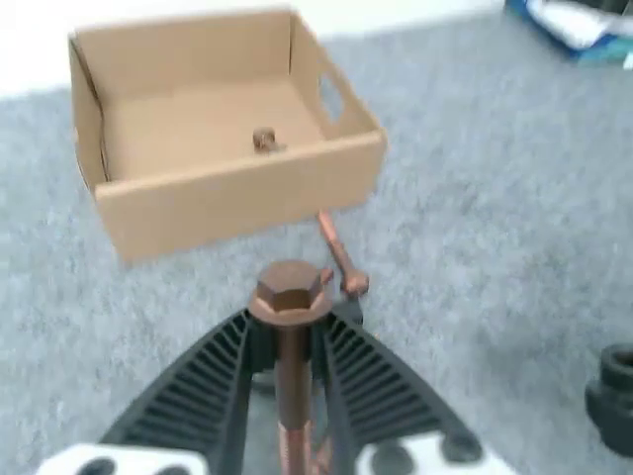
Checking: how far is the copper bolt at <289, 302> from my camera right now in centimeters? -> 11.4
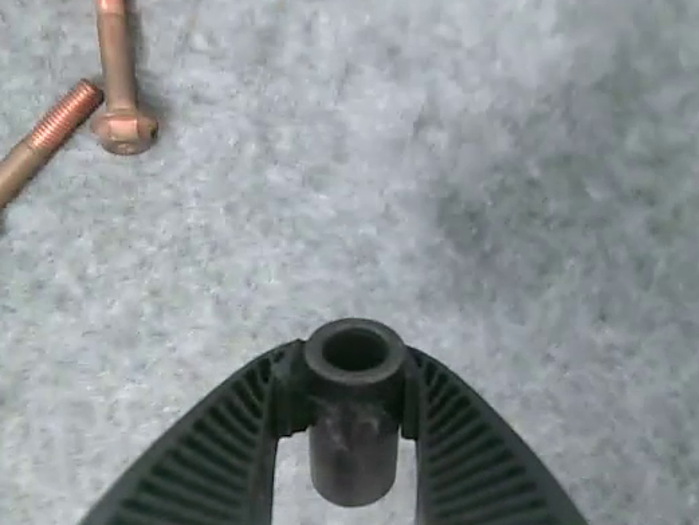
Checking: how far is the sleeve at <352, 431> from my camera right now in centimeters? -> 12.0
